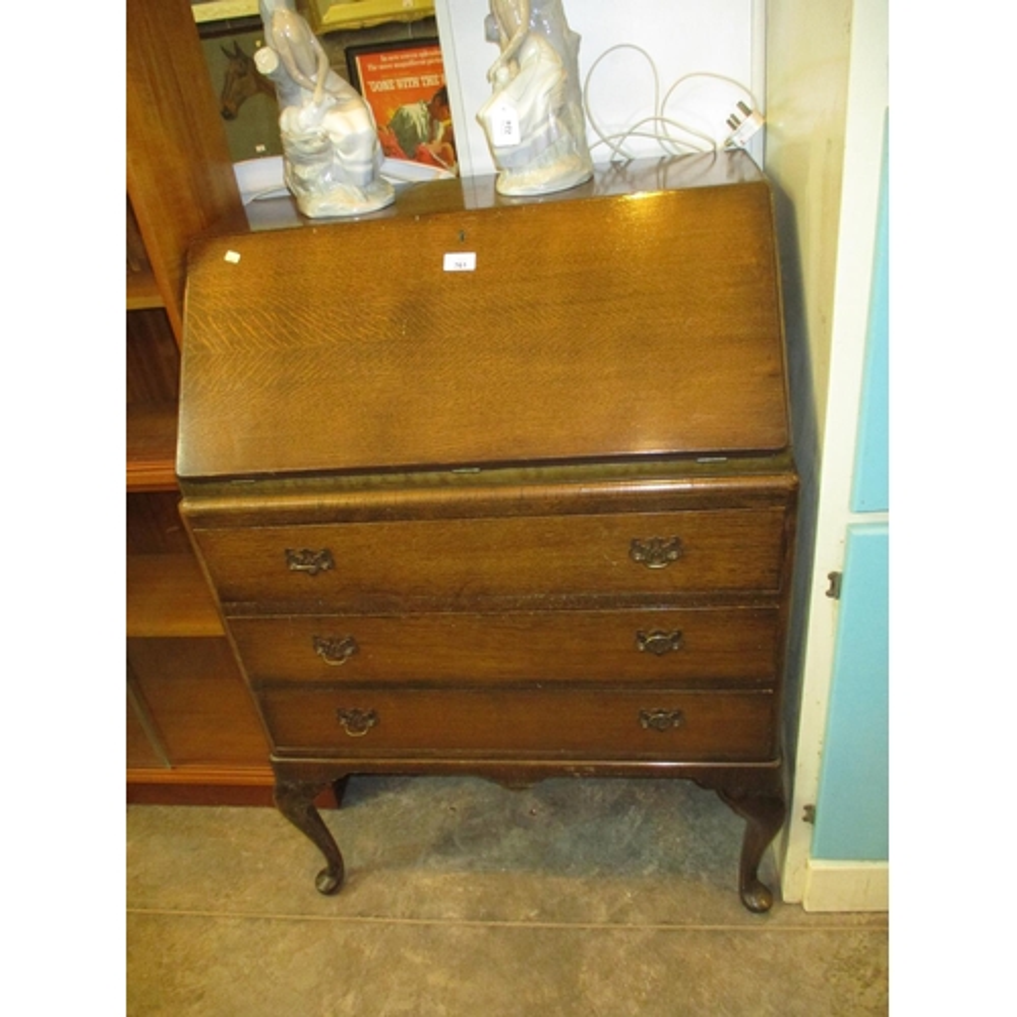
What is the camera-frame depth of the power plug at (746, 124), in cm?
131.6
